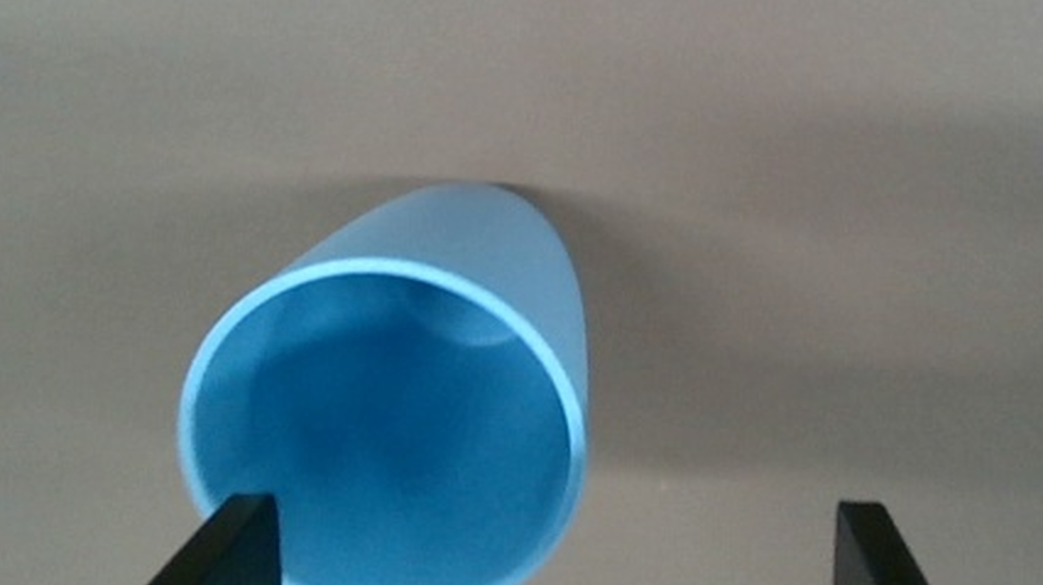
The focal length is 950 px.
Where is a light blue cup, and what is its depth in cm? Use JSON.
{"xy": [395, 387], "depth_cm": 25.7}
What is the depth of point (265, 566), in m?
0.145
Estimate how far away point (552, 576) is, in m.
0.306
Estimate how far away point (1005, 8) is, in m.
0.259
